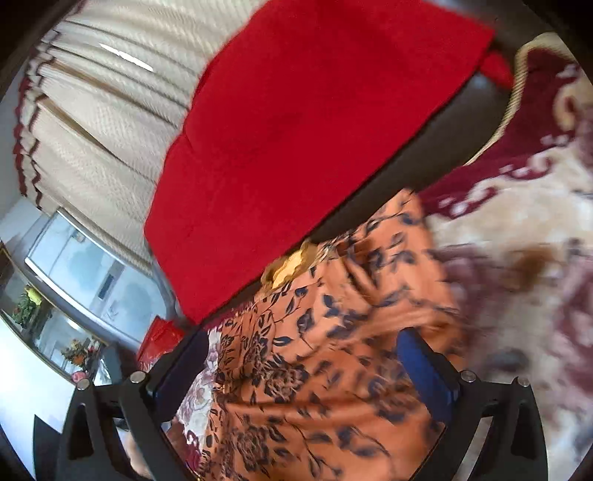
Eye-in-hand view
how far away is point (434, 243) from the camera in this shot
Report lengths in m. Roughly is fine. 0.22 m
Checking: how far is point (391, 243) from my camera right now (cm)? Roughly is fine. 25 cm
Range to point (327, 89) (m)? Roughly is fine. 0.31 m
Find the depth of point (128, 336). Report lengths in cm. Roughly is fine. 111 cm
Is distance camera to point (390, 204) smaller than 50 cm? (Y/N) Y
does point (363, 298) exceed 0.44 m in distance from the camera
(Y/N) N
